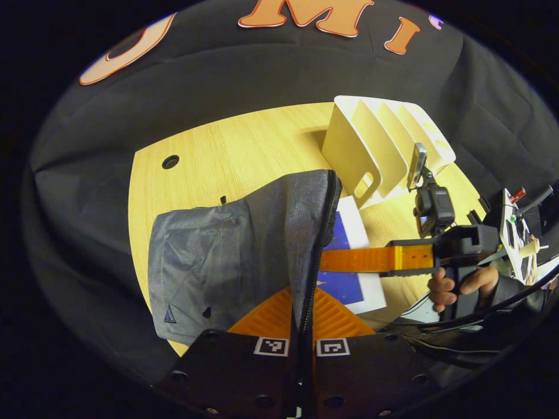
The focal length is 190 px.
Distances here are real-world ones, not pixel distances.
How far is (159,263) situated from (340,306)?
0.343 meters

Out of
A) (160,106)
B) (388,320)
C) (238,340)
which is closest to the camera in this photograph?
(238,340)

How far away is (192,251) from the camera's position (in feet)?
1.041

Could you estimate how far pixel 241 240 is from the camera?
0.331 m

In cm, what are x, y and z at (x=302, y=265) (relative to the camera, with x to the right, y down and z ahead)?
(1.4, 4.0, 11.0)

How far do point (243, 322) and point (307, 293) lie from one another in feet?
0.142

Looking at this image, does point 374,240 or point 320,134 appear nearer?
point 374,240

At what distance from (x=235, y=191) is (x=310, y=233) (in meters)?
0.337

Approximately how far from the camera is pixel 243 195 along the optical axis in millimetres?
418

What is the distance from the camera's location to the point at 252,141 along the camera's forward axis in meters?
0.511

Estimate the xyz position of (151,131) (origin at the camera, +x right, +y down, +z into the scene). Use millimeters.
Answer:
(-426, -286, 452)

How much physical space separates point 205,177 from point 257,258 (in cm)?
27.2

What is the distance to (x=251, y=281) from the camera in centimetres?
29.5

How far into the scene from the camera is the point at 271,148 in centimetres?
50.0

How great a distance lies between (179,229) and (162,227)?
0.046 meters

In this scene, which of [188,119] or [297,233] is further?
[188,119]

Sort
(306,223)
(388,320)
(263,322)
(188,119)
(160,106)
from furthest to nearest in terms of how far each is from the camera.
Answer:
(188,119), (160,106), (388,320), (306,223), (263,322)

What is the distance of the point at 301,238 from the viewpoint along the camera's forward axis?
0.391ft

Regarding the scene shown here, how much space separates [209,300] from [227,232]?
0.148m

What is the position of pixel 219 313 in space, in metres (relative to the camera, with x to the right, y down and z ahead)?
(-0.110, 0.201, 0.263)

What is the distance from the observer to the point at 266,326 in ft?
0.268

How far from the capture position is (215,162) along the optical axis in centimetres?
46.6
